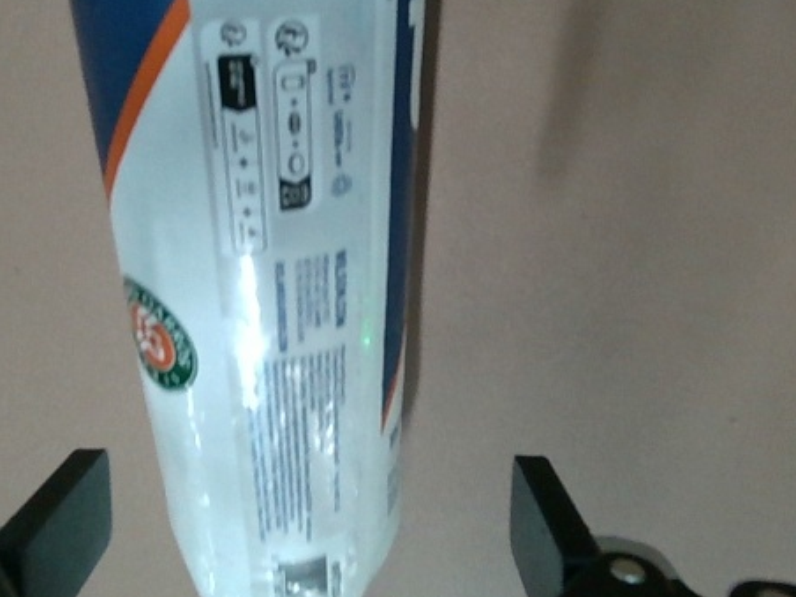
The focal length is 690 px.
Side offset from my fingertips to the can at (263, 265)? Approximately 0.8 cm to the left.
The can at (263, 265): does the gripper go up or down in its camera picture to point straight at it? Looks like up.
what is distance of the can at (263, 265) to the camera I'd say 13.5 cm.
